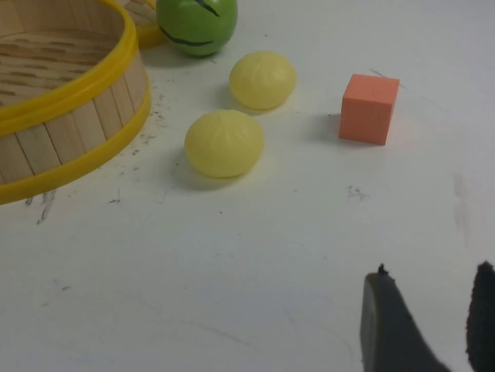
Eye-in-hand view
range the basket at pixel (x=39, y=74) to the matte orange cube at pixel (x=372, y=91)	270 mm.
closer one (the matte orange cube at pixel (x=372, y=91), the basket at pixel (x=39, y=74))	The matte orange cube.
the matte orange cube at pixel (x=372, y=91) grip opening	34 mm.
